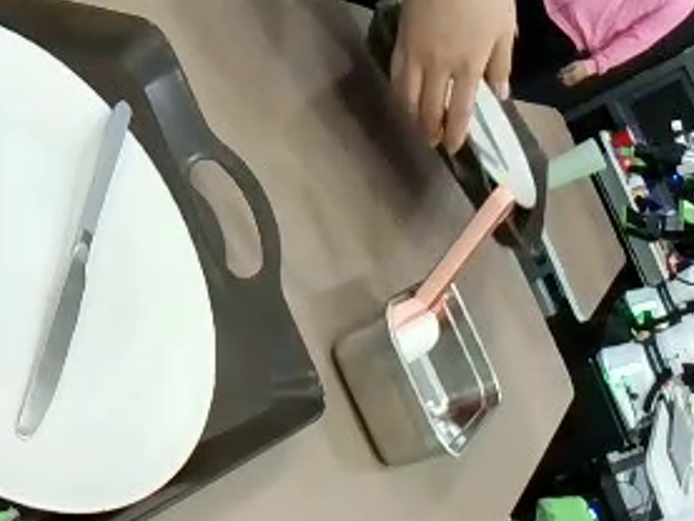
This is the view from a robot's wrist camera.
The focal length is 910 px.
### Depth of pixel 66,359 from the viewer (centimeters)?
41.2 cm

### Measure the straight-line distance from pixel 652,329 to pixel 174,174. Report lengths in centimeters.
182.2 cm

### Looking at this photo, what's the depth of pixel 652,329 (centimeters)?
216.2 cm

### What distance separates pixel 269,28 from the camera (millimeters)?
836 mm

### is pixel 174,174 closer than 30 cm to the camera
nope

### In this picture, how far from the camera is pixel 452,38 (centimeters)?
76.0 cm

